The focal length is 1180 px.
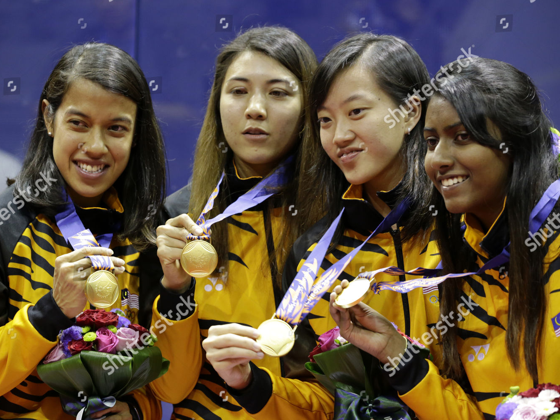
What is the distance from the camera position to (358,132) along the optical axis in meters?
4.24

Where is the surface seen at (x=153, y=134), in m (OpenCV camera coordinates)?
(-0.57, -0.34, 5.34)

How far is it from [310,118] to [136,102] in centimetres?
88

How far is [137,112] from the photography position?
519 centimetres

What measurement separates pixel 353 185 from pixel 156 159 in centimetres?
126

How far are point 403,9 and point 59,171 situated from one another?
2.33 meters

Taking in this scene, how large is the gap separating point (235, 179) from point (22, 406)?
4.38 feet

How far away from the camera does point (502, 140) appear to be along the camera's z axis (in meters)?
3.56

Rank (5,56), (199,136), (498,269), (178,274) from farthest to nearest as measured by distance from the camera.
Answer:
1. (5,56)
2. (199,136)
3. (178,274)
4. (498,269)

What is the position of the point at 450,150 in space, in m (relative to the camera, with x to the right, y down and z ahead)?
(0.52, -0.18, 3.63)

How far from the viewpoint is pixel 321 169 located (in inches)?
185

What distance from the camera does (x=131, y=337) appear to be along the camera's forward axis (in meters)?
4.10

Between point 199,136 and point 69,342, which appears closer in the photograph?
point 69,342

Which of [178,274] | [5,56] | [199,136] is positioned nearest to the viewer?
[178,274]

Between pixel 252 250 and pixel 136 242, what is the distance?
49 cm

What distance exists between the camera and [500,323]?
11.8ft

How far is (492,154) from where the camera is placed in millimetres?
3557

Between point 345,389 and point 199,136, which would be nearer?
point 345,389

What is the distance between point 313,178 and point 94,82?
0.97 metres

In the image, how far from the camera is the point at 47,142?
505 cm

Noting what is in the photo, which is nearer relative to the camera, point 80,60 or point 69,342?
point 69,342

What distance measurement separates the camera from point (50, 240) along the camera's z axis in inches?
184

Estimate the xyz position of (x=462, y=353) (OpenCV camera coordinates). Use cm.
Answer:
(59, 46, 381)
